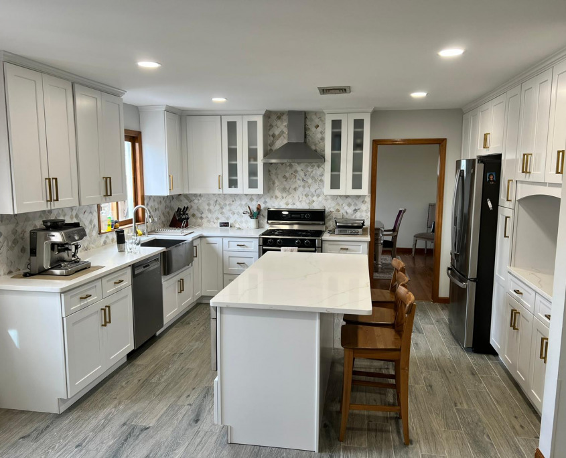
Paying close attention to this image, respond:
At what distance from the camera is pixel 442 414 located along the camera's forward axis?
9.39 ft

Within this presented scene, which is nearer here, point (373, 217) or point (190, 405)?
point (190, 405)

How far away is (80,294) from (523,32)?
3.20 meters

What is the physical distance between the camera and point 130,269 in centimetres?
354

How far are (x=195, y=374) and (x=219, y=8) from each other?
270 centimetres

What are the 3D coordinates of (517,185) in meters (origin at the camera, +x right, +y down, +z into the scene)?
(1.87, -0.35, 3.32)

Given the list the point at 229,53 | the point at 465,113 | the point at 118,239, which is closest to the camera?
the point at 229,53

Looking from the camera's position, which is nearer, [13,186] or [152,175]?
[13,186]

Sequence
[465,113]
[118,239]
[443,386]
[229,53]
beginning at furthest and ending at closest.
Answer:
[465,113], [118,239], [443,386], [229,53]

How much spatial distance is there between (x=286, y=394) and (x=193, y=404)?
2.94 ft

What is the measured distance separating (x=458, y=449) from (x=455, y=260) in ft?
6.63

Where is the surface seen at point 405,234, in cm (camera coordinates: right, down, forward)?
(252, 10, 857)

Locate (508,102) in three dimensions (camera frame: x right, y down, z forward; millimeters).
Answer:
(1934, -1091, 3576)

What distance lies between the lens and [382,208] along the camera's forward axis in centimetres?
853

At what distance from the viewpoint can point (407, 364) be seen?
249 centimetres

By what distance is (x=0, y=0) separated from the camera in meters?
1.87

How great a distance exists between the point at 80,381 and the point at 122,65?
2.27 metres

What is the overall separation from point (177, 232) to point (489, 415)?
3618mm

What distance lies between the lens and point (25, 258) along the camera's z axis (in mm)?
3221

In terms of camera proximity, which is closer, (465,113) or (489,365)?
(489,365)

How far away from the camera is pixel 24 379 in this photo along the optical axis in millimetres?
2852

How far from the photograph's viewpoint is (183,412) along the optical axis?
113 inches

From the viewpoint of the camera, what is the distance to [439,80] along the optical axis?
3.48 m
